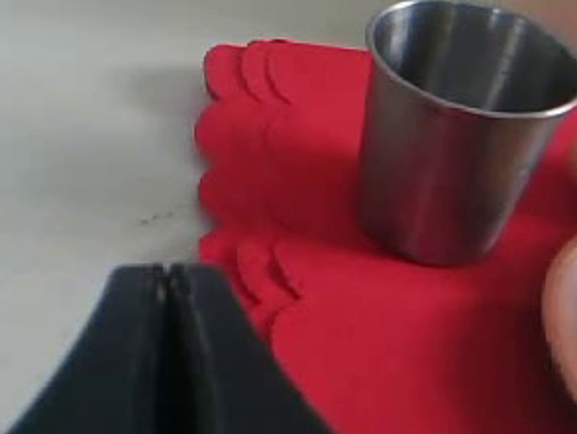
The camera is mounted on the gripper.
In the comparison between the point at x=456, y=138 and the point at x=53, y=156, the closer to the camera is the point at x=456, y=138.
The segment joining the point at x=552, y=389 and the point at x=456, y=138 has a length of 3.5in.
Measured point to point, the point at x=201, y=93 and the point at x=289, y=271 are 4.8in apart.
